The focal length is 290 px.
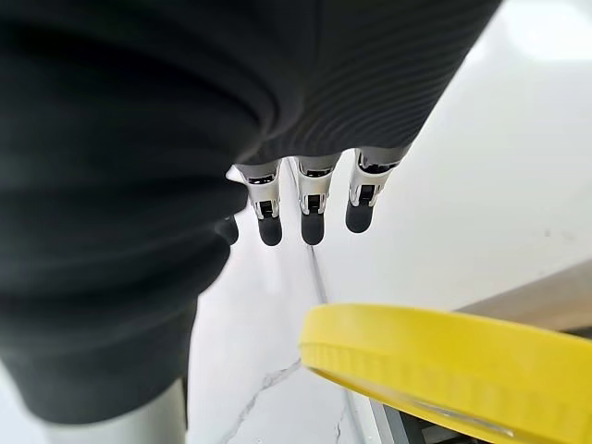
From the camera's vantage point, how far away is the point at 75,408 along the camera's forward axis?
6.0cm

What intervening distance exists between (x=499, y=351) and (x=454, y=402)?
26mm

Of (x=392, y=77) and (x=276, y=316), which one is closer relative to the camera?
(x=392, y=77)

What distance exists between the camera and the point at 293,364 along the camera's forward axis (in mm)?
474

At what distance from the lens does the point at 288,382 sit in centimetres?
46.8

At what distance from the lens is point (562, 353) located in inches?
3.76

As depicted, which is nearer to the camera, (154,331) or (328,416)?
(154,331)

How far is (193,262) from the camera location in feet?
0.219

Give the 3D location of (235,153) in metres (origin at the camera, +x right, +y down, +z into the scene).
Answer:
(-0.011, -0.019, 0.067)

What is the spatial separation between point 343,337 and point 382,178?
80mm

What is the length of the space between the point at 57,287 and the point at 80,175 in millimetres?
21

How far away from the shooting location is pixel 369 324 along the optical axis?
14.1cm

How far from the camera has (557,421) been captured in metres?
0.097

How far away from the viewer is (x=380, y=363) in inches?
5.26

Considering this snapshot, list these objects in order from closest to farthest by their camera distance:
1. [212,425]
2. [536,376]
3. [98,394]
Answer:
[98,394] → [536,376] → [212,425]

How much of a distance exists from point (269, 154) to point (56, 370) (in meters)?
0.077

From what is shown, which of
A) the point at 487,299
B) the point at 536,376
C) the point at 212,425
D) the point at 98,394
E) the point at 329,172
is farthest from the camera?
the point at 212,425

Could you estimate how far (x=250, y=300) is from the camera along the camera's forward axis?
49.4 cm

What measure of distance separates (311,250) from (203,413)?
12.20 inches

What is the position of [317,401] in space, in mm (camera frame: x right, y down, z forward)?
(57, 263, 464)

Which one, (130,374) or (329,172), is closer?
(130,374)

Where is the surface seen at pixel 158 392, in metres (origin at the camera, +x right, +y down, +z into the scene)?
(-0.029, 0.037, 0.070)

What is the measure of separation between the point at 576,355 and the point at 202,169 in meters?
0.129
